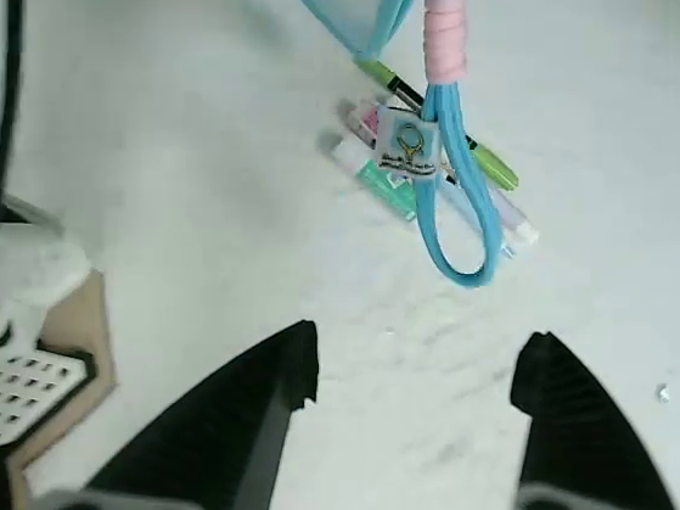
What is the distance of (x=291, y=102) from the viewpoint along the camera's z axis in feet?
1.22

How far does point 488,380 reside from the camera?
0.35 m

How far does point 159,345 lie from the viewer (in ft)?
1.04

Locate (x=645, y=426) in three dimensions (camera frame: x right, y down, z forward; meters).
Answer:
(0.209, 0.117, 0.371)

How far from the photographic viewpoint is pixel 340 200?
36.1 centimetres

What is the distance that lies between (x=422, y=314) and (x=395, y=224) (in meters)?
0.06

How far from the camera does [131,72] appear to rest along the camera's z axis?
0.35 m

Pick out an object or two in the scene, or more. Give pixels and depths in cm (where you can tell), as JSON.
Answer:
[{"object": "table", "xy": [192, 157], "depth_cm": 35.1}, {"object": "strap", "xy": [436, 206]}]

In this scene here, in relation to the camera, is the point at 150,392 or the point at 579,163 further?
the point at 579,163

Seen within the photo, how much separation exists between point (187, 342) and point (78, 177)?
117mm

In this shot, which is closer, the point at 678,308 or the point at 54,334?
the point at 54,334

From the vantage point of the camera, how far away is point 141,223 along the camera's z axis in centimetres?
33.3

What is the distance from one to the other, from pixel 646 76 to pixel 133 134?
406 millimetres

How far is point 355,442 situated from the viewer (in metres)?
0.33

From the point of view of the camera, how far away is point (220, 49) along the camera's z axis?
0.37 metres

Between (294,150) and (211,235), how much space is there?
3.13 inches

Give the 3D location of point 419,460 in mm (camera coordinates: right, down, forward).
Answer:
(48, 126, 332)
